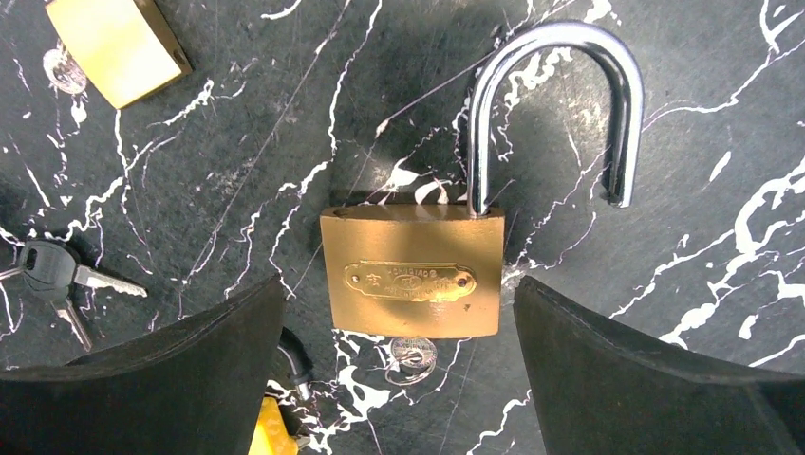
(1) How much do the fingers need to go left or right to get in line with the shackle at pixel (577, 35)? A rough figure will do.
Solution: Right by 6cm.
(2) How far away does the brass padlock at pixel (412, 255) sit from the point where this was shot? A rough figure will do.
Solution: 15cm.
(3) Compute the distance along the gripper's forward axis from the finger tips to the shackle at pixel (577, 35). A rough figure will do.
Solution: 4cm.
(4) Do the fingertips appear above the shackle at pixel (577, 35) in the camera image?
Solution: No.
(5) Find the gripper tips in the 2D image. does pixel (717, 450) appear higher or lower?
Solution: Lower.
